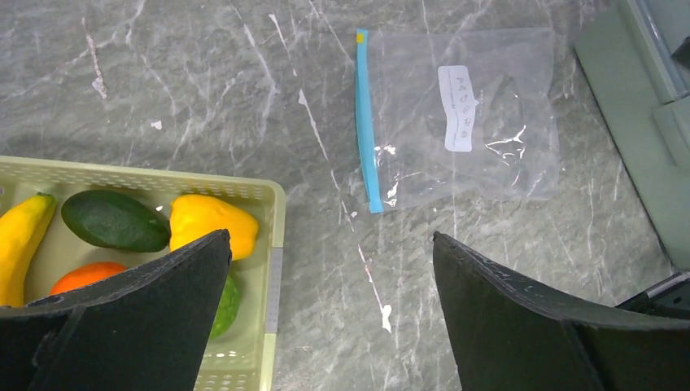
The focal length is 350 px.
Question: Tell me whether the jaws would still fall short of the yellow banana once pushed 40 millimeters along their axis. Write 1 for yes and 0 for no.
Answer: 1

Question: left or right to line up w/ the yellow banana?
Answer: left

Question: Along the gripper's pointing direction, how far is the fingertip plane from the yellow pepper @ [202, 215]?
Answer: 119 millimeters

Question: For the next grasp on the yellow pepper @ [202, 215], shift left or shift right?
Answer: left

